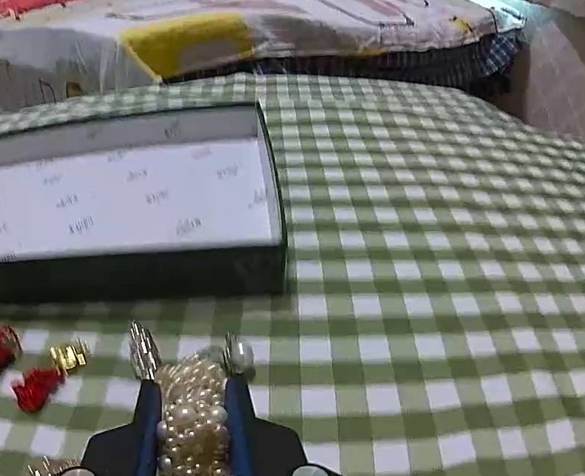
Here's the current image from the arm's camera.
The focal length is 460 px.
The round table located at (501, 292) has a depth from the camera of 0.248 m.
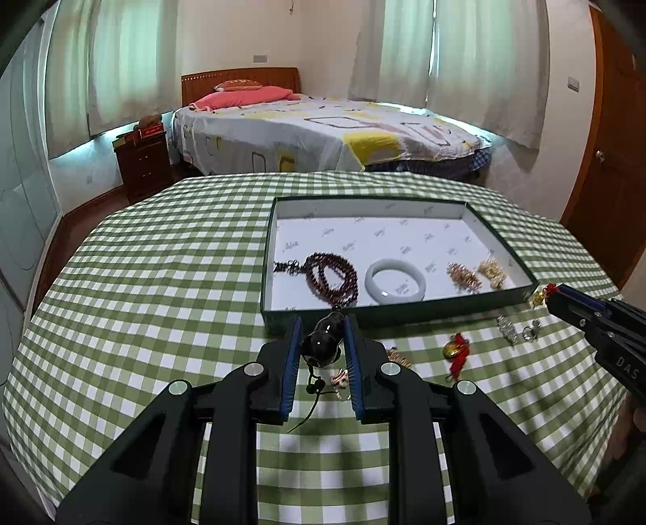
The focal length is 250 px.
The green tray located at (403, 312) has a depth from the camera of 0.215 m.
